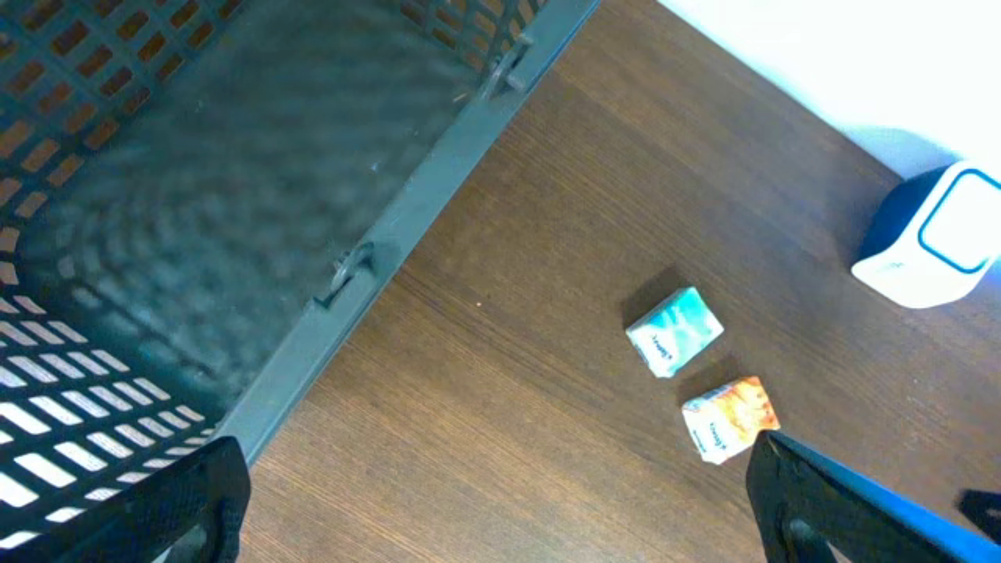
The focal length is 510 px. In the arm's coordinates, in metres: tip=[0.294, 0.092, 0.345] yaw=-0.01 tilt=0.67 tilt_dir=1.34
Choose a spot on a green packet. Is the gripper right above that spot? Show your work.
Green packet: pixel (679, 327)
Where the gripper would land: (430, 397)
Offset right in the image ≈ 0.221 m
Offset up in the image ≈ 0.063 m
Image right, in the arm's axes = (cos(yaw), sin(yaw)) = (cos(-0.01), sin(-0.01)) = (1.000, -0.010)
Image up, in the arm's axes = (-sin(yaw), cos(yaw)) = (0.010, 1.000)
Move = offset right × image right + offset up × image up = 0.221 × (1.000, -0.010) + 0.063 × (0.010, 1.000) = (0.222, 0.061) m
New position = tip + move = (0.294, 0.092) + (0.222, 0.061) = (0.516, 0.153) m
Length of the move = √(0.222² + 0.061²) = 0.230 m
Lined up (within 0.02 m)? 0.230 ≥ 0.02, so no
